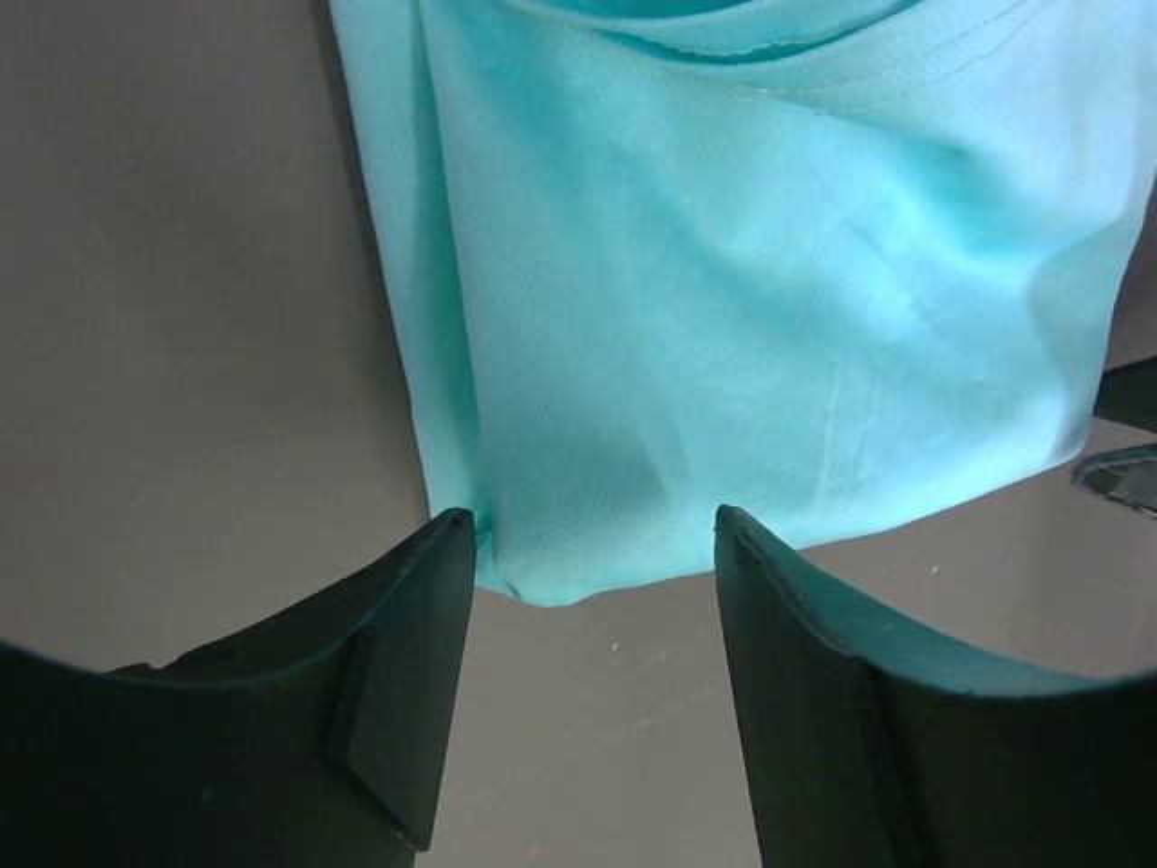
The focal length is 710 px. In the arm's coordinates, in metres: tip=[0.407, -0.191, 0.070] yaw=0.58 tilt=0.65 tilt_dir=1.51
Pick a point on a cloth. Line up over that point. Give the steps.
Cloth: pixel (778, 257)
Spot straight below the gripper: (569, 501)
Error right in the picture ≈ 0.060 m
Error up in the picture ≈ 0.050 m
Picture right, in the arm's axes = (cos(yaw), sin(yaw)) = (cos(0.58), sin(0.58)) = (0.836, 0.548)
Picture up, in the arm's axes = (-sin(yaw), cos(yaw)) = (-0.548, 0.836)
Move = error right × picture right + error up × picture up = 0.060 × (0.836, 0.548) + 0.050 × (-0.548, 0.836) = (0.023, 0.075) m
Goal = tip + move = (0.407, -0.191) + (0.023, 0.075) = (0.430, -0.116) m
Distance to move = √(0.023² + 0.075²) = 0.078 m
Lined up already (within 0.02 m)? 0.078 ≥ 0.02, so no
